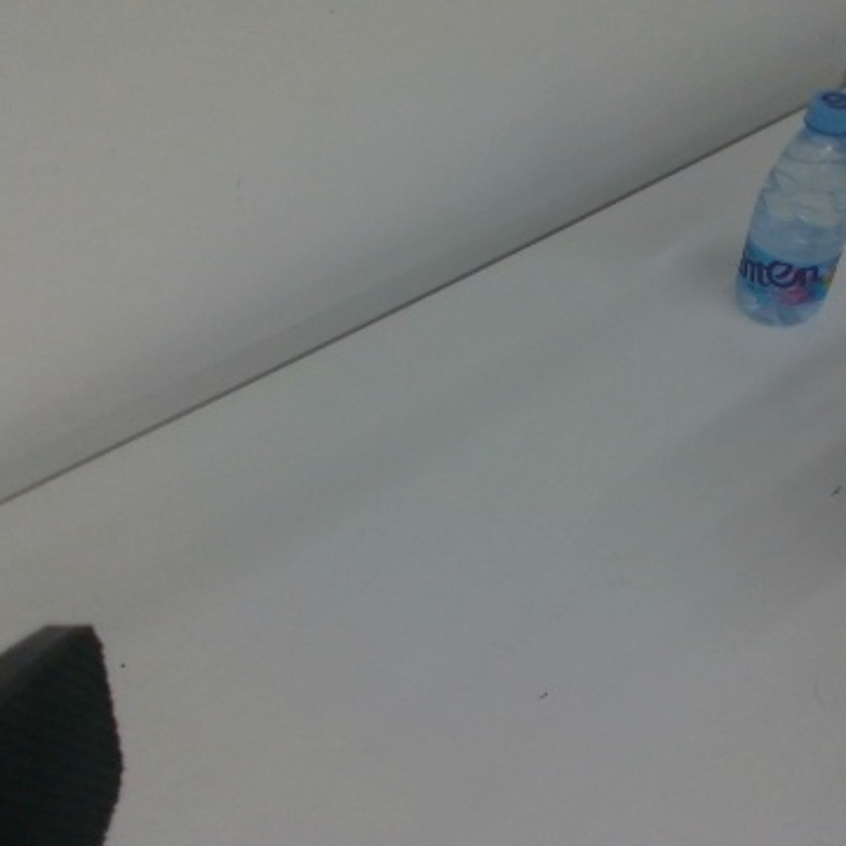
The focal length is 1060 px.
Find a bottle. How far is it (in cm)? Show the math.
Pixel: (804, 207)
Edge pixels: (772, 323), (838, 93)
Size in the image = sqrt((838 - 772)**2 + (323 - 93)**2) = 239 px
True size ~ 15.2 cm
Depth = focal length * true size / size in the image = 1060 * 15.2 / 239 = 67.4 cm
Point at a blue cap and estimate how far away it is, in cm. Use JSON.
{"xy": [830, 118], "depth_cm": 66.7}
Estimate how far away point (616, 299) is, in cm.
74.3
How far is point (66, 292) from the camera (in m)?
0.631
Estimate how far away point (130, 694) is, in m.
0.551
